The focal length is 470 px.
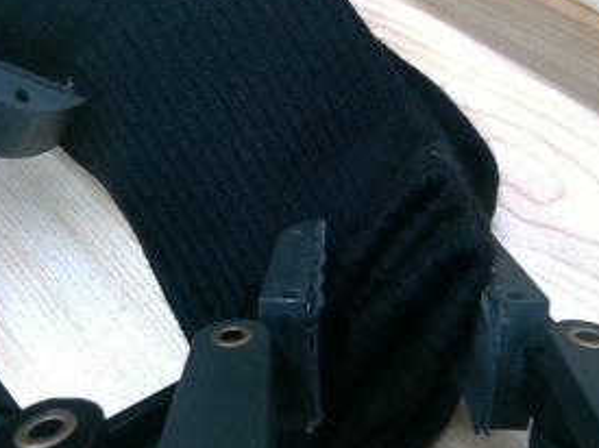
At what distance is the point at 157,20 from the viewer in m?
0.099

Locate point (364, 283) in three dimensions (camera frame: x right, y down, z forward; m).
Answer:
(0.012, 0.011, 0.084)

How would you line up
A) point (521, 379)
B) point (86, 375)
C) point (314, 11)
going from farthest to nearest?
point (86, 375)
point (314, 11)
point (521, 379)

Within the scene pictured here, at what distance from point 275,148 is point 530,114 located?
0.232ft

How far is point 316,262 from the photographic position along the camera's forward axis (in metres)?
0.081

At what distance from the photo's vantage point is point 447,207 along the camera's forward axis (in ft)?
0.270

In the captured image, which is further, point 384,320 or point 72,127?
point 72,127

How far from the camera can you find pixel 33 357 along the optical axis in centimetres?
13.2

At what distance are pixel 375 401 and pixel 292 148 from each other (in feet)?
0.166

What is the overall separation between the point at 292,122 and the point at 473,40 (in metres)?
0.069

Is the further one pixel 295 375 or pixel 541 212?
pixel 541 212

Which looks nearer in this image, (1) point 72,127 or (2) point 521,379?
(2) point 521,379

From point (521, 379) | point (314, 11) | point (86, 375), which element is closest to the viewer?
point (521, 379)

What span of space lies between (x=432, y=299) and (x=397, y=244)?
0.011 m

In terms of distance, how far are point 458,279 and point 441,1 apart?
3.80 inches

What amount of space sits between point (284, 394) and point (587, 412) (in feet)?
0.137

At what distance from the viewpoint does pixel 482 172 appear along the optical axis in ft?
0.372

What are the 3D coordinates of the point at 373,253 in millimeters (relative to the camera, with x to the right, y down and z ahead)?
(13, 5, 84)

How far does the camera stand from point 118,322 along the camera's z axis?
129 mm

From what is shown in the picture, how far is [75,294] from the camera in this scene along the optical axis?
0.135 metres

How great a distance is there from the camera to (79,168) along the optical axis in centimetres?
14.9

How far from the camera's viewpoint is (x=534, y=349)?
67 millimetres

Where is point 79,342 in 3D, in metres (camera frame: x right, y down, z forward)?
(-0.058, 0.032, 0.130)
